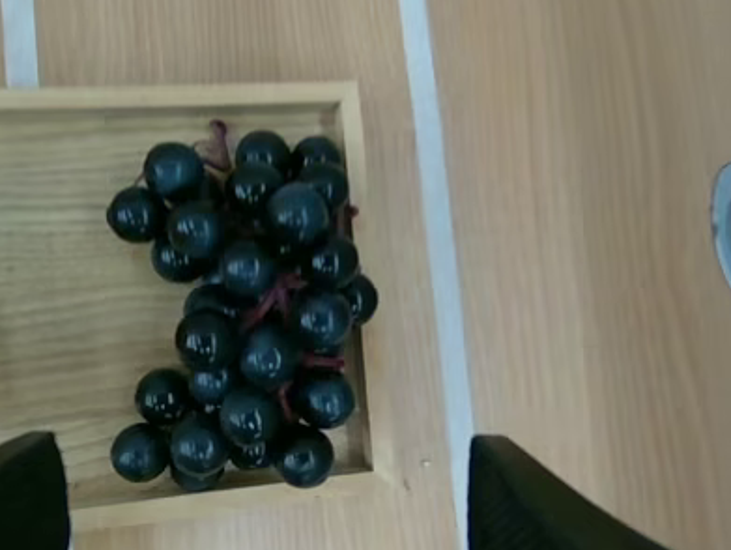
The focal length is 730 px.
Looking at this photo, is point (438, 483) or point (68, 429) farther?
point (438, 483)

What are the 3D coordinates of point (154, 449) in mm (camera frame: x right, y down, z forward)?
(-74, 61, 253)

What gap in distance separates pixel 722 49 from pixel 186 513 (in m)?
0.32

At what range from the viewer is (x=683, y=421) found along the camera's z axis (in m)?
0.33

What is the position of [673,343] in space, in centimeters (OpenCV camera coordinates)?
(14.1, 3.1, 33.5)

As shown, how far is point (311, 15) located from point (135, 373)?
166 millimetres

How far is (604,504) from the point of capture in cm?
32.1

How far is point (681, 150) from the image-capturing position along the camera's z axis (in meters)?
0.34

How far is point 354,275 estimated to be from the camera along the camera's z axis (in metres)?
0.25

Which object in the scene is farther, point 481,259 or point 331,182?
point 481,259

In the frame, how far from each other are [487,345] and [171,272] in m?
0.14

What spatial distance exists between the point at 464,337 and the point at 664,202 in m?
0.12

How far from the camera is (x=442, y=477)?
0.31 metres

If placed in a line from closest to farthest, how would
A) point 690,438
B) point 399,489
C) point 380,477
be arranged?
point 380,477 → point 399,489 → point 690,438

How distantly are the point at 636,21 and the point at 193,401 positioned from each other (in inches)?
10.45

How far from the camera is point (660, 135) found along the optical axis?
341 mm

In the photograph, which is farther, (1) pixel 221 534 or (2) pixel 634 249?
(2) pixel 634 249

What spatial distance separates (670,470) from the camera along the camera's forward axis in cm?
33.0

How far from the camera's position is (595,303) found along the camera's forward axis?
328 millimetres

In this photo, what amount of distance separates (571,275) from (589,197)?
0.04 m

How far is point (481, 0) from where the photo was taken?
327 millimetres

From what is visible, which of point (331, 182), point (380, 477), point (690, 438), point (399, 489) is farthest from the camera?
point (690, 438)

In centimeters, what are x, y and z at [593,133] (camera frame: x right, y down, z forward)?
(10.4, -6.5, 33.4)
